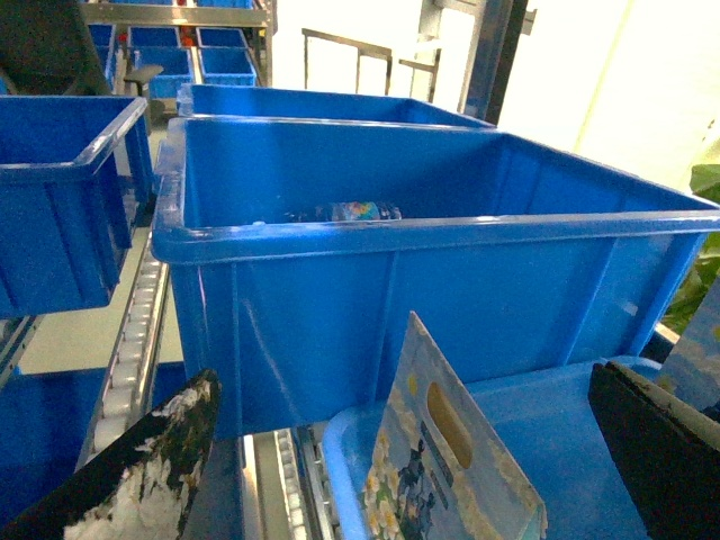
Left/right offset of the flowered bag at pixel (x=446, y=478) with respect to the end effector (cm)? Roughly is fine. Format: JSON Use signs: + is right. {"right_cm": 3}
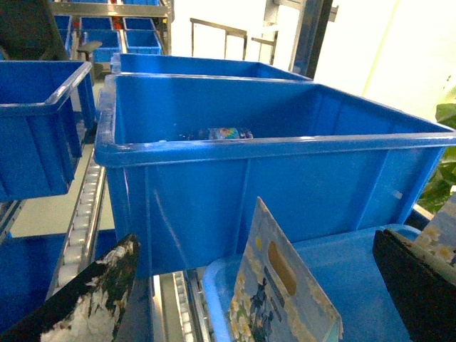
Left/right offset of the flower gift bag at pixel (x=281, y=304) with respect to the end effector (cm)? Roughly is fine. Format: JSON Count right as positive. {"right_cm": 3}
